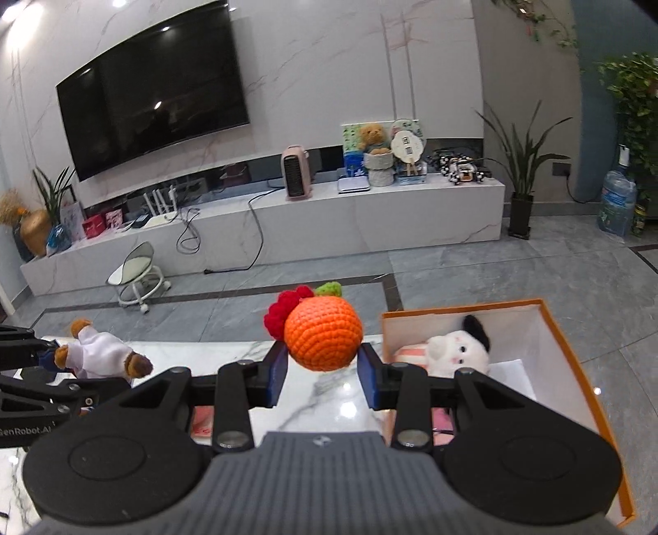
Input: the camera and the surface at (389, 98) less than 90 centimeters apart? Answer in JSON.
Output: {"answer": false}
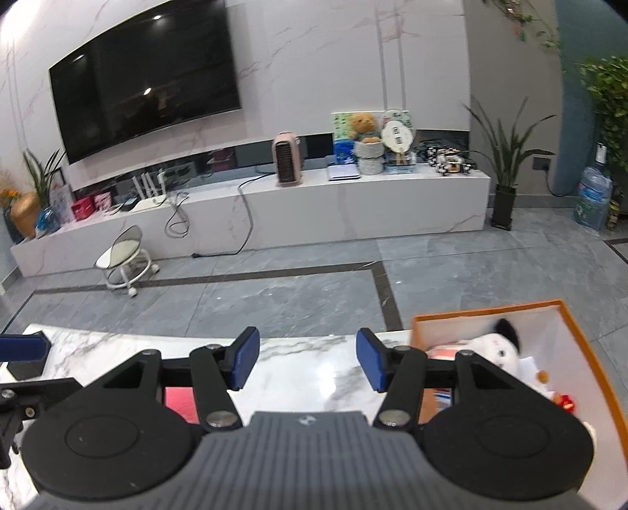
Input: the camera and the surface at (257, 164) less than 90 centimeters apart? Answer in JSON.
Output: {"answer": false}
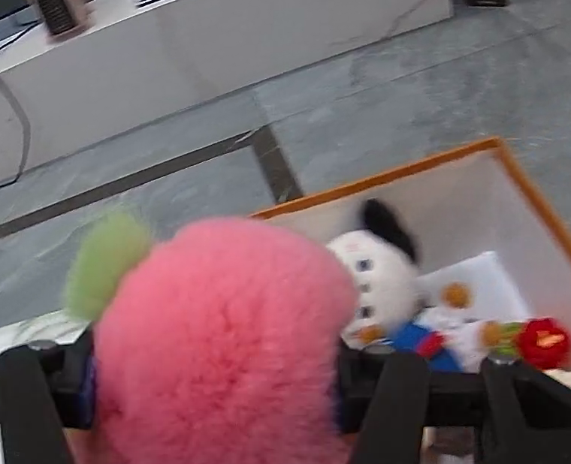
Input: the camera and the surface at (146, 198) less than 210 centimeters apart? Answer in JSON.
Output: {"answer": true}
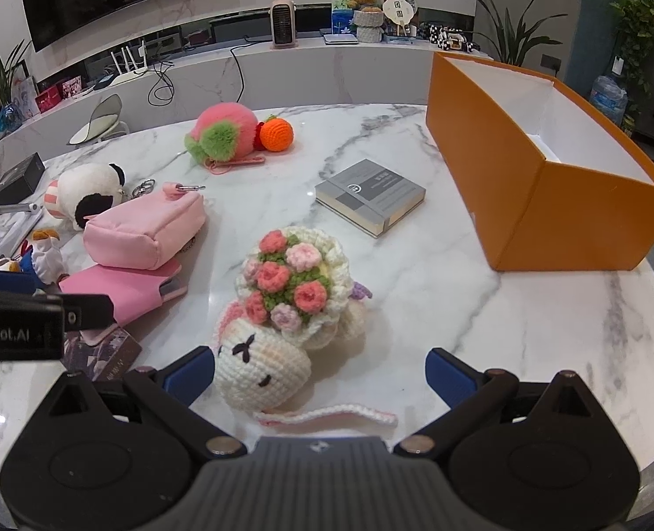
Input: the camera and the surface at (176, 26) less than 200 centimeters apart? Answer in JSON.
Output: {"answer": true}
